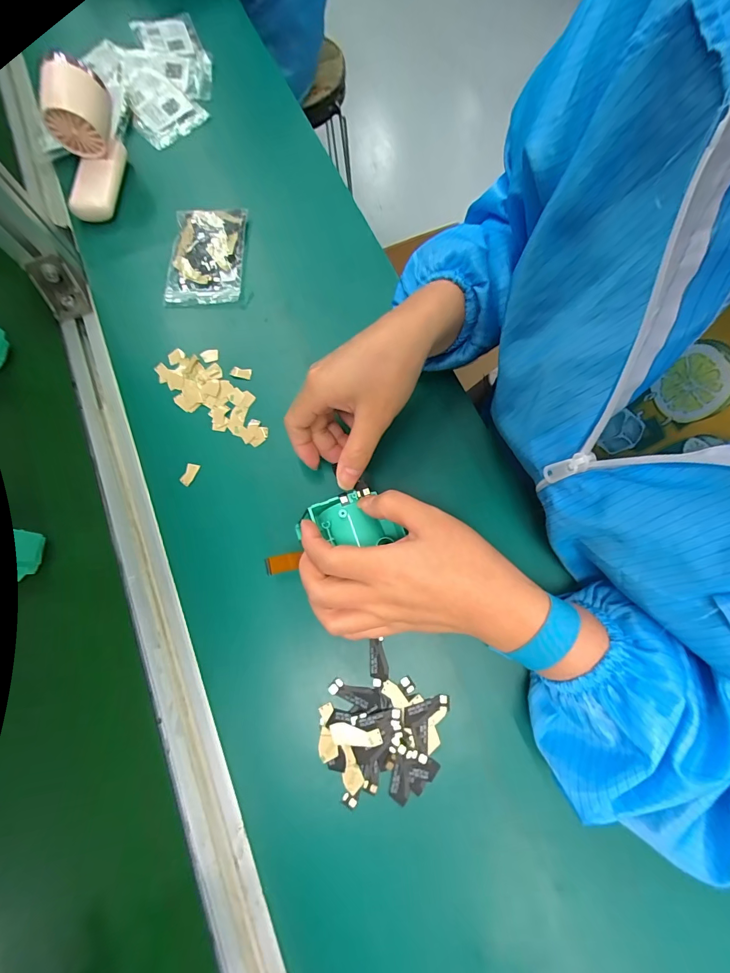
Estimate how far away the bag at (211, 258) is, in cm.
39.7
